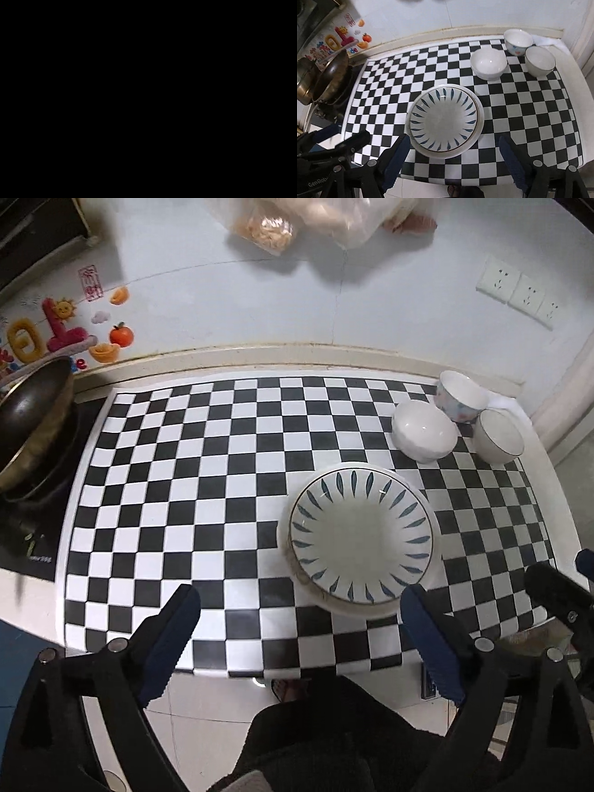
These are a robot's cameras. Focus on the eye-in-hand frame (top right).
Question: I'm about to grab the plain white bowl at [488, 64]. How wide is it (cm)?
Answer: Somewhere near 11.6 centimeters.

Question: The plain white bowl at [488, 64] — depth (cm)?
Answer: The depth is 43.2 centimeters.

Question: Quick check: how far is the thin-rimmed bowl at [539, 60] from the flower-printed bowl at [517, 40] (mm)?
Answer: Around 109 millimeters.

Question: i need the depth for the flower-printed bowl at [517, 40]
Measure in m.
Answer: The depth is 0.422 meters.

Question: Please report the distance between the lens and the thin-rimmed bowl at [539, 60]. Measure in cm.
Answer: Its depth is about 38.4 centimeters.

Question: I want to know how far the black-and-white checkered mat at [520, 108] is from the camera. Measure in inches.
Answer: The black-and-white checkered mat at [520, 108] sits about 14.1 inches away.

